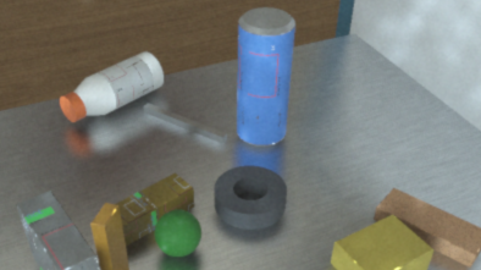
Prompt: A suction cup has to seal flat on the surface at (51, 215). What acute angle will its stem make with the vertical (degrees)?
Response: 0°

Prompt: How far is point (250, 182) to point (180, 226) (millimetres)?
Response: 106mm

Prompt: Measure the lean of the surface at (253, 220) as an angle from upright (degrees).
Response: 1°

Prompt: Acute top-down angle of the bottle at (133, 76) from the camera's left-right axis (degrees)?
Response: 47°

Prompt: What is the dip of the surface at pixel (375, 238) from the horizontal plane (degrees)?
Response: 0°

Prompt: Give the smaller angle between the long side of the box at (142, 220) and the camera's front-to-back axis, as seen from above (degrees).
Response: 48°

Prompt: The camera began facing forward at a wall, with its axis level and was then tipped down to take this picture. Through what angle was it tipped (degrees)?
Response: 37°

